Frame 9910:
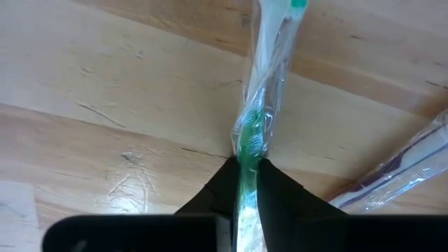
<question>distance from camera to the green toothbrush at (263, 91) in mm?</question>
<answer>79 mm</answer>
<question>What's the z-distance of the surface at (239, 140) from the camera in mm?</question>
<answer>92 mm</answer>
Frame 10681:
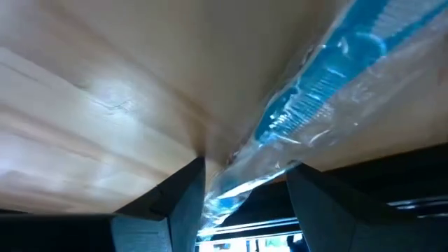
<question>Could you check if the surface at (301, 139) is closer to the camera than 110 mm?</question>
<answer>yes</answer>
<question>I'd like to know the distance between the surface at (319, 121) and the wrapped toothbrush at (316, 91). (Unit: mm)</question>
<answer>14 mm</answer>
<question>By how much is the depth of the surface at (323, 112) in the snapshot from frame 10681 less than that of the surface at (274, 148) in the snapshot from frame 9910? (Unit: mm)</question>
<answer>28 mm</answer>
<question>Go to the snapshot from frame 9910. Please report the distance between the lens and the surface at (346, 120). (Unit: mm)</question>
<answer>91 mm</answer>
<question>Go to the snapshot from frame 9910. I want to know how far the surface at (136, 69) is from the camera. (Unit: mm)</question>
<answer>73 mm</answer>
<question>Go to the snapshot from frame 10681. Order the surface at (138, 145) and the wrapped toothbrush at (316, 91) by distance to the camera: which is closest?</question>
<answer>the wrapped toothbrush at (316, 91)</answer>
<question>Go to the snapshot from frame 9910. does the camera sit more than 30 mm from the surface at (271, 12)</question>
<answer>yes</answer>
